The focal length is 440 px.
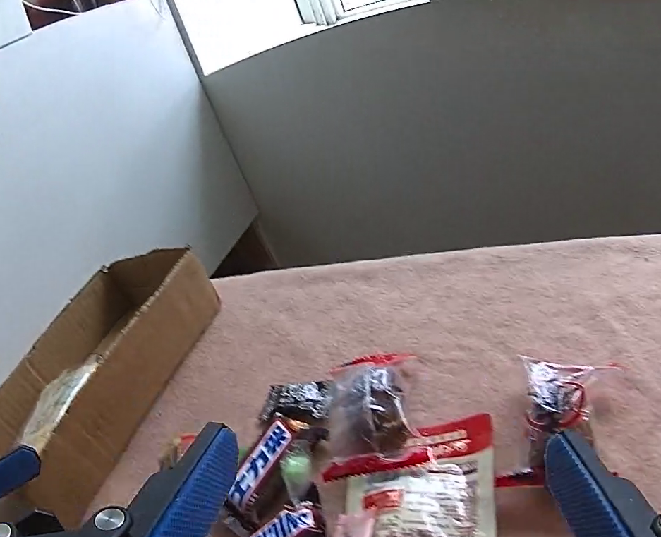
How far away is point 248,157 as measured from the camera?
83.9 centimetres

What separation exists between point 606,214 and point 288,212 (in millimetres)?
619

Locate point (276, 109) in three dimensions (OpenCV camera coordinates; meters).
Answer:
(-0.105, -0.294, 0.760)

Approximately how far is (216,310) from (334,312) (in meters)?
0.122

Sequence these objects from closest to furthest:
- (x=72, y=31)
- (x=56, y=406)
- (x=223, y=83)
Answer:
1. (x=56, y=406)
2. (x=72, y=31)
3. (x=223, y=83)

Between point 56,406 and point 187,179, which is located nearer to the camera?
point 56,406

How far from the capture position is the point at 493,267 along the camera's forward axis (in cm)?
30.0

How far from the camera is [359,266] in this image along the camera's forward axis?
36.3 cm

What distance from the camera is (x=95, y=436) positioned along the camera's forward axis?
259 millimetres

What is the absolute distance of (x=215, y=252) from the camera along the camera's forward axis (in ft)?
2.558

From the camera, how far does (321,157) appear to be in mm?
789

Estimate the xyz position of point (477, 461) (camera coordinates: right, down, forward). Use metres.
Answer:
(0.068, 0.091, 0.183)

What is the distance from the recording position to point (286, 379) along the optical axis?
0.940 feet

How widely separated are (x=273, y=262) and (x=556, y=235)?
0.602 m

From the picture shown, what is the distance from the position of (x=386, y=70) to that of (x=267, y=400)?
1.885 ft

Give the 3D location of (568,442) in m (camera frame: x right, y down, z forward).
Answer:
(0.056, 0.041, 0.086)

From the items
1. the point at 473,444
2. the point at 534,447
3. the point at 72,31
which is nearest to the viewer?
the point at 534,447

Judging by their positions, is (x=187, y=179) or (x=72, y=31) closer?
(x=72, y=31)

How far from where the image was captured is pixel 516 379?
0.218 metres

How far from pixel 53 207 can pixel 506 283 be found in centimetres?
53.8

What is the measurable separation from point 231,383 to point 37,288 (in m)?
0.340

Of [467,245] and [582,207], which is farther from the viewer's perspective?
[467,245]

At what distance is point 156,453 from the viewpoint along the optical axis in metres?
0.271
